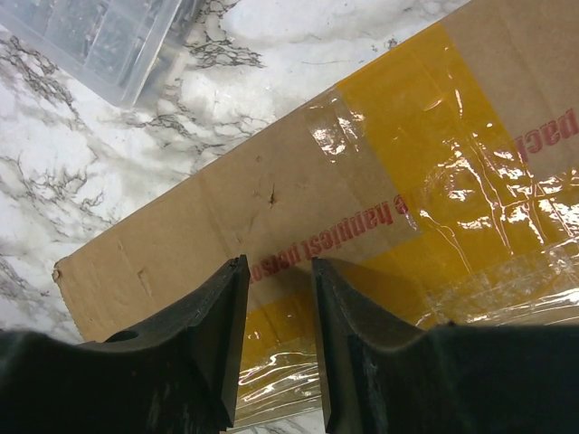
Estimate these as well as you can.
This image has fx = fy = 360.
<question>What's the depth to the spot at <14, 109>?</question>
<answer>About 37.7 centimetres</answer>
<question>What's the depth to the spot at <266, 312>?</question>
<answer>About 16.0 centimetres</answer>
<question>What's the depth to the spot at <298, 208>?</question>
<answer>About 15.0 centimetres</answer>
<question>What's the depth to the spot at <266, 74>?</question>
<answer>About 29.2 centimetres</answer>
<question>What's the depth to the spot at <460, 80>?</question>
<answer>About 12.7 centimetres</answer>
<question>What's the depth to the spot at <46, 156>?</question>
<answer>About 37.3 centimetres</answer>
